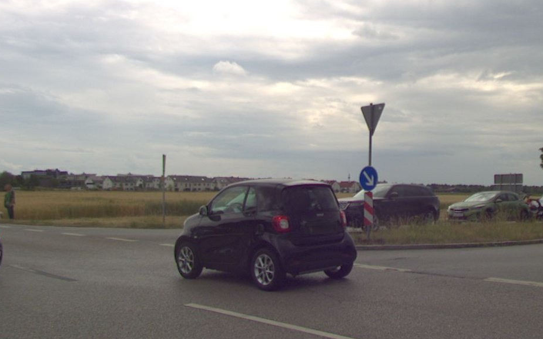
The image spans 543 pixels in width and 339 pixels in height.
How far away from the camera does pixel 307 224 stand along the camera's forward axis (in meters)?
7.50

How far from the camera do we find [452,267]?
10.2 m

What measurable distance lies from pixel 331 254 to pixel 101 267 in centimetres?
571

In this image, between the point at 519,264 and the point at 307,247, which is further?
the point at 519,264

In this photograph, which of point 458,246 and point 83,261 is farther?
point 458,246

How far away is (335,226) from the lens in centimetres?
741

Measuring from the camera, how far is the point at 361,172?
13869mm

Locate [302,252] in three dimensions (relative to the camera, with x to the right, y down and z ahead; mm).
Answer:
(427, 1051, 7607)

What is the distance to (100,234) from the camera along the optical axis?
1977cm

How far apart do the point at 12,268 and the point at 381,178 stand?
25.6ft

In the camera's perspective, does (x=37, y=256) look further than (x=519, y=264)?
Yes

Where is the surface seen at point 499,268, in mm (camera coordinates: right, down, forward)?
(3921, 1646, 9677)

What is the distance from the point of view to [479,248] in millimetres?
13584

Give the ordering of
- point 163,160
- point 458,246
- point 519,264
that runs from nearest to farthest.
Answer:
point 519,264 < point 458,246 < point 163,160

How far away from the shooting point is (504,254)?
1215 cm

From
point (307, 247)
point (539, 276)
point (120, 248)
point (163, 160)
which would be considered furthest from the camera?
point (163, 160)

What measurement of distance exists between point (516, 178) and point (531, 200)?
1058 cm

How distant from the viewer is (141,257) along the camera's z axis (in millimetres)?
12721

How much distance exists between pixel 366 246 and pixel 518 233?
9.25 meters

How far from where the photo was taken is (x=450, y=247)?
13.4 meters

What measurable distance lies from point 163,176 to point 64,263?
38.1ft

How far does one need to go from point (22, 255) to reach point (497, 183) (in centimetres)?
3040

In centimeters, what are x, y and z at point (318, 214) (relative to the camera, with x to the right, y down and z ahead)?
(61, 55, 739)
